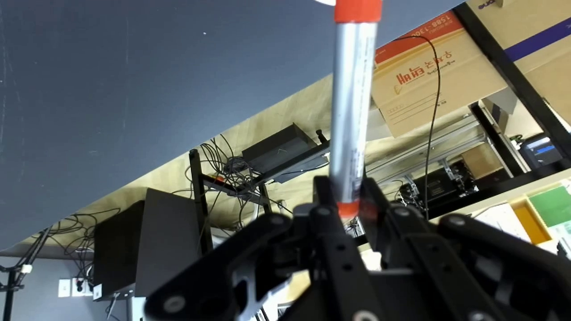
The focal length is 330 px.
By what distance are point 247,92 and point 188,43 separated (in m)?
0.087

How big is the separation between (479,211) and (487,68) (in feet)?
1.687

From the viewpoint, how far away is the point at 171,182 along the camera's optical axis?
79.11 inches

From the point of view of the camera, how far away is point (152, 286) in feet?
5.869

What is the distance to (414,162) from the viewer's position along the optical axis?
262.3cm

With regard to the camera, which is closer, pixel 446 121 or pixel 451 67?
pixel 451 67

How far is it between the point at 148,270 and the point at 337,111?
6.366 feet

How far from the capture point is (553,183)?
37.39 inches

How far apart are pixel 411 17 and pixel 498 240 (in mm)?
273

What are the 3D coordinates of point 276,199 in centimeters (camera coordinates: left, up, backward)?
(8.9, -30.3, -263.7)

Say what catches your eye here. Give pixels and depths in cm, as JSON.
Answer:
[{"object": "pen", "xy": [353, 107], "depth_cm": 14.0}]

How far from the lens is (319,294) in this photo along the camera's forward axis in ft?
0.286

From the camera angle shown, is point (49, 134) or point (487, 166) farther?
point (487, 166)

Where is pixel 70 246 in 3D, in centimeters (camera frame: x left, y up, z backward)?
(156.5, -60.9, -236.1)

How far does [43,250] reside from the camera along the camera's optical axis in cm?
222.3

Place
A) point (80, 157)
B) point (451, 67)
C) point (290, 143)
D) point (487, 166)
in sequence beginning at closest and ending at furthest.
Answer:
1. point (80, 157)
2. point (451, 67)
3. point (290, 143)
4. point (487, 166)

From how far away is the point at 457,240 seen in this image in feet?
0.374

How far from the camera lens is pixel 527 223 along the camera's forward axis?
99.8 centimetres
